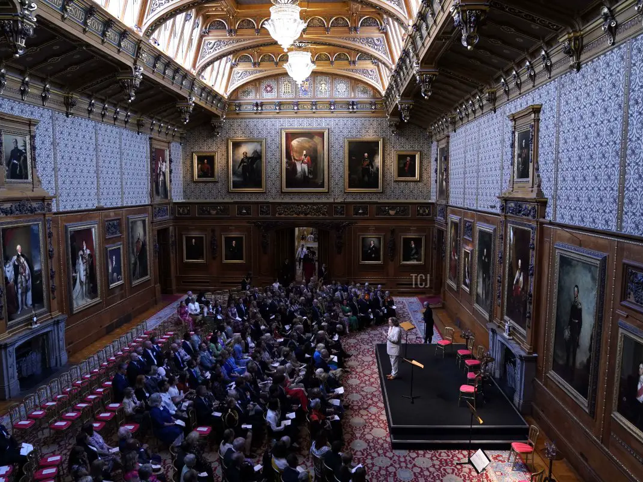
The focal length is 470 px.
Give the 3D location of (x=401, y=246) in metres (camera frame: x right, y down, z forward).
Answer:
(3.65, 0.24, 21.56)

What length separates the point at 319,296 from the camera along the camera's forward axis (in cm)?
1694

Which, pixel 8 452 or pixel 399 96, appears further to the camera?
pixel 399 96

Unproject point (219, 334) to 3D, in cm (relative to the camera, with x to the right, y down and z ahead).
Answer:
(-274, 251, 1258)

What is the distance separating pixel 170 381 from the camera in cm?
950

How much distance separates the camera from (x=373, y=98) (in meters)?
21.6

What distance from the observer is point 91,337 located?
47.6 feet

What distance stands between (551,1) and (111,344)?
43.1 feet

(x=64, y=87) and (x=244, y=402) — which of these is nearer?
(x=244, y=402)

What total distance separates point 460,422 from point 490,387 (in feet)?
6.67

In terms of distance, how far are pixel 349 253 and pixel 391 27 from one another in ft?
32.3

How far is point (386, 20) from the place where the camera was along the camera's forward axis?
1615 centimetres

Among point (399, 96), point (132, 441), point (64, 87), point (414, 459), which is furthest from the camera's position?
point (399, 96)

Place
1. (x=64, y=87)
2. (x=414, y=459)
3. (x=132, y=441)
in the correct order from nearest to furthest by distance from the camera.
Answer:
(x=132, y=441) → (x=414, y=459) → (x=64, y=87)

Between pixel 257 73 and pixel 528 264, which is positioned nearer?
pixel 528 264

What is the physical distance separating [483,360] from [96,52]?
11.4 meters

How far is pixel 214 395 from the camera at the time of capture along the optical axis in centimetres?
957

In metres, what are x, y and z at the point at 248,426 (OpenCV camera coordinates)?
(-1.30, 3.33, 8.41)

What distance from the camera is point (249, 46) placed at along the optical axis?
17396 millimetres

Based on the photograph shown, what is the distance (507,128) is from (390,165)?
34.2 feet

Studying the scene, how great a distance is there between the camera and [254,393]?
935 cm

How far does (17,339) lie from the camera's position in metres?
10.8

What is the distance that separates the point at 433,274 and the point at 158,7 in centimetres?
1498
